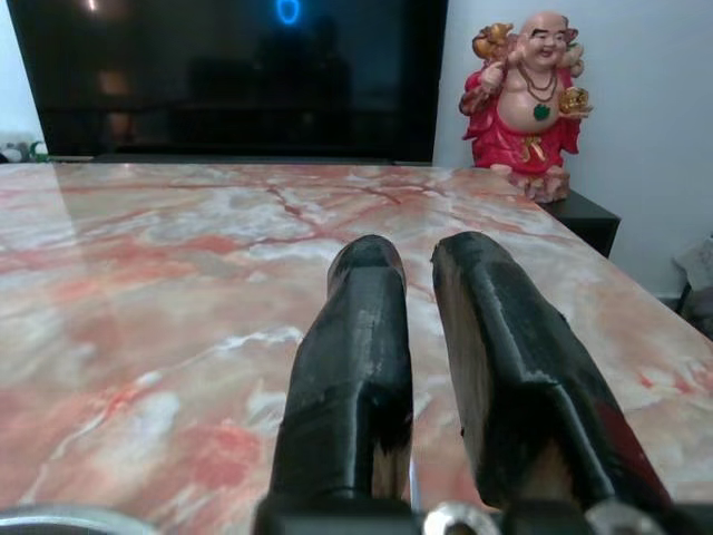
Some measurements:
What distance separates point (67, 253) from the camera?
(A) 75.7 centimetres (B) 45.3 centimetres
(B) 45.3 centimetres
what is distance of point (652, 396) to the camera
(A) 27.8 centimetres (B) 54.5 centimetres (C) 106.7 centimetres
(A) 27.8 centimetres
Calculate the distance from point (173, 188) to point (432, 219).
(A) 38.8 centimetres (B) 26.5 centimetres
(A) 38.8 centimetres
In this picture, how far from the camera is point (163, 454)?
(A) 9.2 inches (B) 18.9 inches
(A) 9.2 inches
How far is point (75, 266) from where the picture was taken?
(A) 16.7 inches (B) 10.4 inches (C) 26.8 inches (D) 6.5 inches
(A) 16.7 inches
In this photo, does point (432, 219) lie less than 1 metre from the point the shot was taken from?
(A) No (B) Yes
(B) Yes
